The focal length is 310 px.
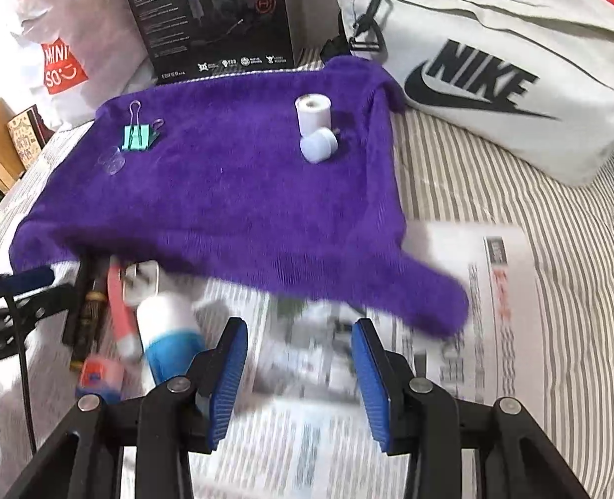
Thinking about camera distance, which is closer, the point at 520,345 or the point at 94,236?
the point at 520,345

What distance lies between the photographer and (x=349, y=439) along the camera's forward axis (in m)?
0.138

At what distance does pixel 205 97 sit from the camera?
0.971 feet

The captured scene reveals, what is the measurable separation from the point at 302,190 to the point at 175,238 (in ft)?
0.327

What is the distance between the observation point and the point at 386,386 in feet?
0.256

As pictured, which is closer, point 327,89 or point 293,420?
point 293,420

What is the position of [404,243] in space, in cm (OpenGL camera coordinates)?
(6.4, 0.4, -19.5)

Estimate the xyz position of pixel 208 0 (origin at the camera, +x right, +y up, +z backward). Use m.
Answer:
(-0.116, 0.301, -0.266)

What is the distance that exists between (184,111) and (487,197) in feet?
1.050

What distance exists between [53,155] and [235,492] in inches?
19.65

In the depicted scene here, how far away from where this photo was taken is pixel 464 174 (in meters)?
0.229

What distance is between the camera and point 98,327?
0.181 metres

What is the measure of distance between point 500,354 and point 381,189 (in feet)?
0.407

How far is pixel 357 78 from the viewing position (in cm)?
25.7

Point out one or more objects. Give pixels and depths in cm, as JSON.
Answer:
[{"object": "white plug", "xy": [141, 284], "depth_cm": 16.9}, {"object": "coral pen", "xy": [121, 308], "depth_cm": 17.9}, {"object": "Nike bag", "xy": [508, 73], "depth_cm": 17.5}, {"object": "pale round cap", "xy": [319, 145], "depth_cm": 22.6}, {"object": "teal binder clip", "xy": [138, 136], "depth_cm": 27.8}, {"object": "purple towel", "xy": [233, 203], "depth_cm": 22.6}]

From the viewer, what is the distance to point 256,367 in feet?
0.544

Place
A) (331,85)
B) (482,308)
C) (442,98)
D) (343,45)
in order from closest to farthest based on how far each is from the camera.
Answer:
(482,308) → (442,98) → (331,85) → (343,45)

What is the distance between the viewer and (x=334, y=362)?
0.535ft
